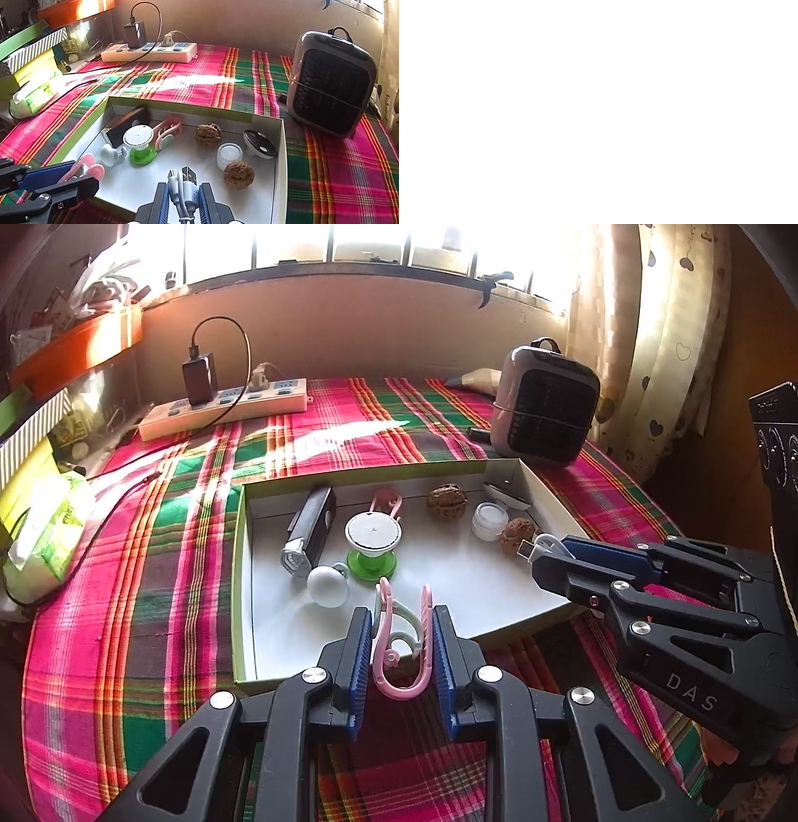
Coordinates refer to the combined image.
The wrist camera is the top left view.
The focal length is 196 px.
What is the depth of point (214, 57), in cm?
42.8
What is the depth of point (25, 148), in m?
0.263
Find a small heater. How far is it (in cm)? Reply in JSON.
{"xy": [331, 86], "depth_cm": 18.1}
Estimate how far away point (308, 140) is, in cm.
22.5
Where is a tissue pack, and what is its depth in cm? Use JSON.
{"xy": [33, 92], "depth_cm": 32.5}
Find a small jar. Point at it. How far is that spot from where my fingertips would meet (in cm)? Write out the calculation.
Where the fingertips would meet: at (183, 193), depth ≈ 12.9 cm
Small jar: at (229, 154), depth ≈ 19.9 cm
Ahead = object depth − fingertip depth = 19.9 − 12.9 = 7.0 cm
Right of the fingertips ≈ 4.8 cm
Down from the fingertips ≈ -2.1 cm
Straight-line distance = √(ahead² + right² + down²) = √(7.0² + 4.8² + (-2.1)²) = 8.7 cm
